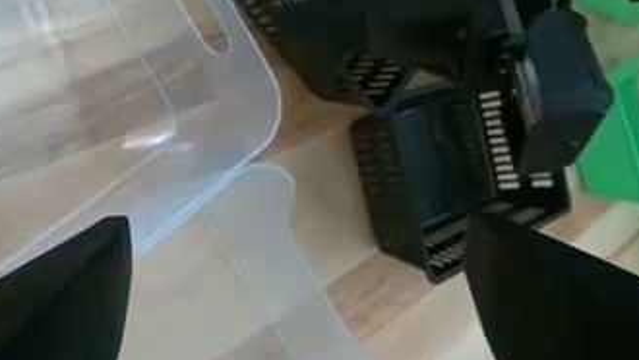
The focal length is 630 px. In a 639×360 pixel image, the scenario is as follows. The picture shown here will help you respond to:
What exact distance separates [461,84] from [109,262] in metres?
0.182

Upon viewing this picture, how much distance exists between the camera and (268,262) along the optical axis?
1.213 ft

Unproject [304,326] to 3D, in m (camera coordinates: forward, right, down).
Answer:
(0.385, -0.010, 0.087)

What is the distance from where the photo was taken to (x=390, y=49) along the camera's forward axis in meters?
0.248

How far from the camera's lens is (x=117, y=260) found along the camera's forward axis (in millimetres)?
93

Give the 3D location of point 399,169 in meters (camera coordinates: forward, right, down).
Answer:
(0.375, 0.045, -0.007)

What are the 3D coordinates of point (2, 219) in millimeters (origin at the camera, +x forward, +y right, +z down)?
(276, -147, 19)

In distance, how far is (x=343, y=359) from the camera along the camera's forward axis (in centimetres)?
40.3

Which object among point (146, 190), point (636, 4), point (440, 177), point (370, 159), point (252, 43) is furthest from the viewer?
point (636, 4)

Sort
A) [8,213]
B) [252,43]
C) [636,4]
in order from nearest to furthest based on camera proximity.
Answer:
[8,213] → [252,43] → [636,4]

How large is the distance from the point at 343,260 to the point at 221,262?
0.089m

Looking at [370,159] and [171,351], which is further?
[370,159]

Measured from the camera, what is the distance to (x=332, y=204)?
1.319ft

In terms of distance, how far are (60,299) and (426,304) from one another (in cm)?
39.9

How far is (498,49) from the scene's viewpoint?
0.217 m

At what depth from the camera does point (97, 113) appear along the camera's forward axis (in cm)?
30.6

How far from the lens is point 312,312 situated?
1.277 feet

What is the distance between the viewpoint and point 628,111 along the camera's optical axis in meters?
0.643

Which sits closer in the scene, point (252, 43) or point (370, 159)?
point (252, 43)

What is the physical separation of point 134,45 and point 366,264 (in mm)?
205

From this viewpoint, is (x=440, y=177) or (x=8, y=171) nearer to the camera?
(x=8, y=171)

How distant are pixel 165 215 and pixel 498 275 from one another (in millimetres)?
254

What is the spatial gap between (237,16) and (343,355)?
0.715 feet
